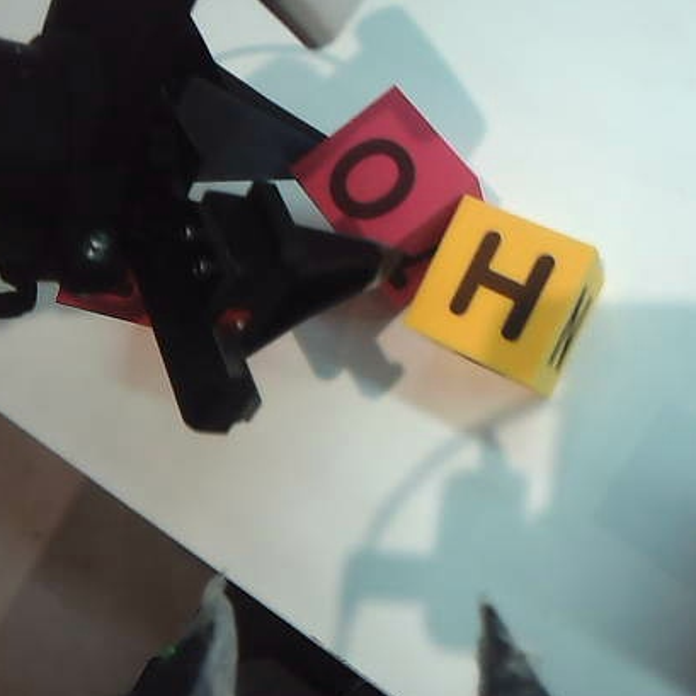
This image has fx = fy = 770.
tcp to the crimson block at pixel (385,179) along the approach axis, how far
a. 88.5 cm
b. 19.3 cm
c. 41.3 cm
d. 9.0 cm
b. 19.3 cm
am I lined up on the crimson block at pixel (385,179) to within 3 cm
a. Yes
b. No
a. Yes
